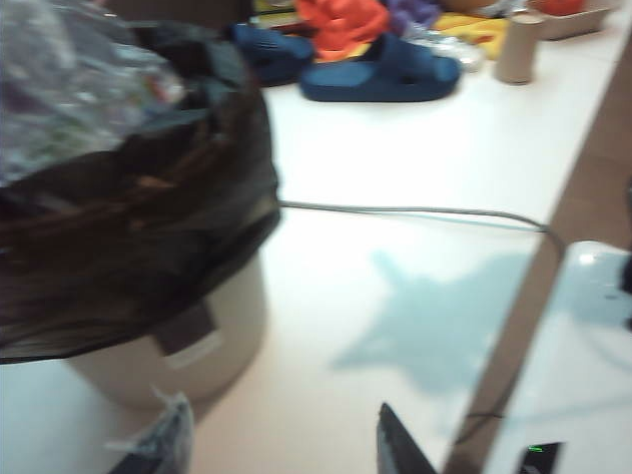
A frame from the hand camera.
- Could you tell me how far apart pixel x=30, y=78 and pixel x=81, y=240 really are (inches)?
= 3.1
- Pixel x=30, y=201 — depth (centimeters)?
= 21.1
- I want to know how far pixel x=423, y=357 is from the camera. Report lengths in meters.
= 0.435
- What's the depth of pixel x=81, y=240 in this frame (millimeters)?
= 221
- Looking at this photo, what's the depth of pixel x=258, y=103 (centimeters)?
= 28.9
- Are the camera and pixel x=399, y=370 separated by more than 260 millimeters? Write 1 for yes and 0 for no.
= 1
